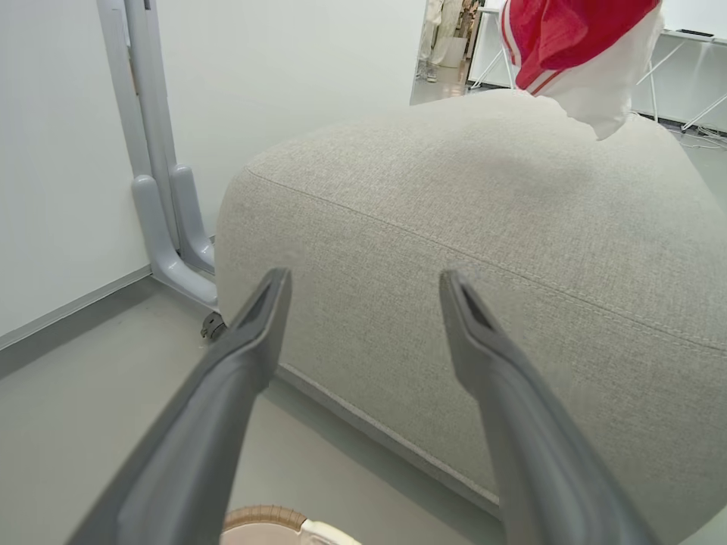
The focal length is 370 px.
Prompt: Which of the wheeled grey post at (x=173, y=228) or the grey seat at (x=513, y=250) is the shorter distance from the camera? Answer in a sentence.
Response: Between the grey seat at (x=513, y=250) and the wheeled grey post at (x=173, y=228), the nearer to the camera turns out to be the grey seat.

Prompt: Quick sanity check: the spot at (x=28, y=304) more than 23 cm out from the camera?
Response: Yes

Prompt: What's the z-distance of the spot at (x=193, y=453) from the camera? Answer in a sentence.
Response: The camera's distance to the spot at (x=193, y=453) comes out to 6.0 cm.

Prompt: Could you tell me how far apart the grey seat at (x=513, y=250) and the wheeled grey post at (x=173, y=228) really are? Answer in a sentence.
Response: The vector from the grey seat at (x=513, y=250) to the wheeled grey post at (x=173, y=228) has a length of 54.6 cm.

